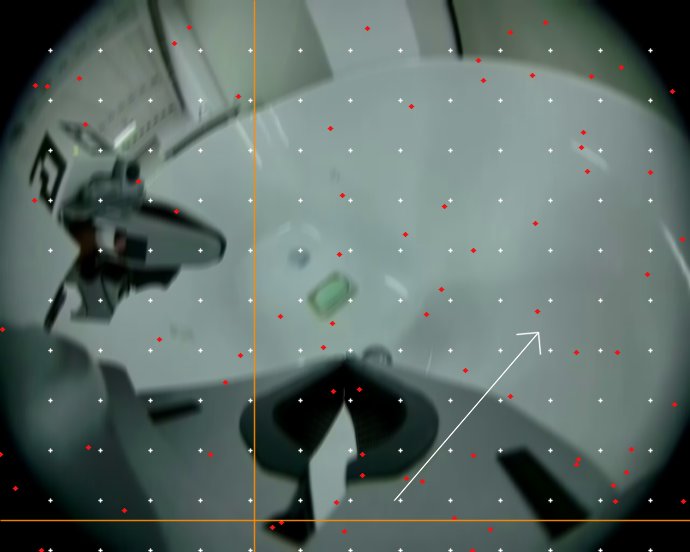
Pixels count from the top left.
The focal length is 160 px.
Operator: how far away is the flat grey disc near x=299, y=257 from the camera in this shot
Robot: 51.9 cm
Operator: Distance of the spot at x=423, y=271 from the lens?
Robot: 31.2 cm
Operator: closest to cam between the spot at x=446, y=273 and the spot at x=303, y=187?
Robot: The spot at x=446, y=273
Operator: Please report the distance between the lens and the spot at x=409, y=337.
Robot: 31.6 cm
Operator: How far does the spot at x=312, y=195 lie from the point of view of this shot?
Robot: 45.7 cm
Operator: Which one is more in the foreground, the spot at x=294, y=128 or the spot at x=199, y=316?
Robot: The spot at x=294, y=128
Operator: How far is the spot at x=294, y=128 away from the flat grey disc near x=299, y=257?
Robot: 37.5 cm
